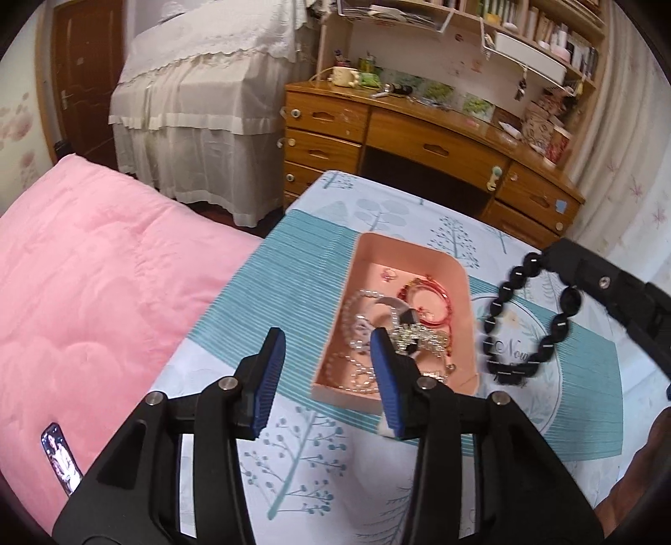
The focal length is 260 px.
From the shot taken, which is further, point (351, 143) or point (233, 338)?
point (351, 143)

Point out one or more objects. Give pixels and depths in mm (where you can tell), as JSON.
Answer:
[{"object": "tray among tangled jewelry", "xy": [390, 327]}, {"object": "black bead bracelet", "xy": [524, 319]}, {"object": "pink tray", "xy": [464, 294], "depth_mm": 243}, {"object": "table", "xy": [294, 268], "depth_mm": 295}]

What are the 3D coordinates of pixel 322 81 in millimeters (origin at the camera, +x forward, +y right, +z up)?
(915, -30, 789)

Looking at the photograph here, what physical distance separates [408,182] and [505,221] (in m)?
0.396

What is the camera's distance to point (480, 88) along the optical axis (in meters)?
0.884

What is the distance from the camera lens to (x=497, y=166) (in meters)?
0.675

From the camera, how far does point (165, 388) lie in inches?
7.12

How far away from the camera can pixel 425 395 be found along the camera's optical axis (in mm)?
69

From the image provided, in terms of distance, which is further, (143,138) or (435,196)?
(143,138)

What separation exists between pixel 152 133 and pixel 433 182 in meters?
1.451

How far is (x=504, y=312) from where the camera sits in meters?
0.278

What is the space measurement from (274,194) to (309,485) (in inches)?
48.38

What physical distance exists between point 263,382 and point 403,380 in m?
0.046

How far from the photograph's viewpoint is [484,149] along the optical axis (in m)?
0.663

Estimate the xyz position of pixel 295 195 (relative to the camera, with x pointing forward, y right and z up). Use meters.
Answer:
(1.135, -0.151, 0.313)

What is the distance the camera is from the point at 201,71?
816mm

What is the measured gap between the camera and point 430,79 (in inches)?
38.44

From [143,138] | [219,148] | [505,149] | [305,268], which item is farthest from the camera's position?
[143,138]
